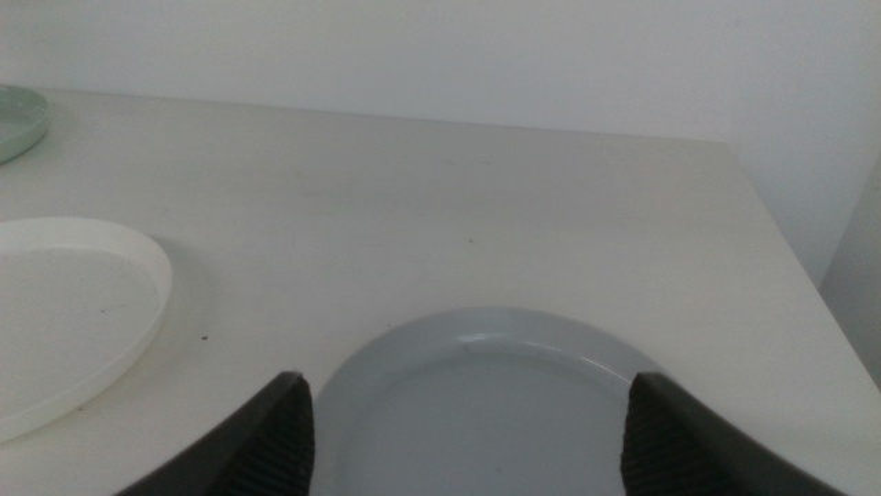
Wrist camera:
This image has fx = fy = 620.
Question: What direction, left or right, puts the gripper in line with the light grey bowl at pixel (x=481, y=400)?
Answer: Right

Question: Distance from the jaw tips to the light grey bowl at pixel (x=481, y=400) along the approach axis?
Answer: 6.5 in

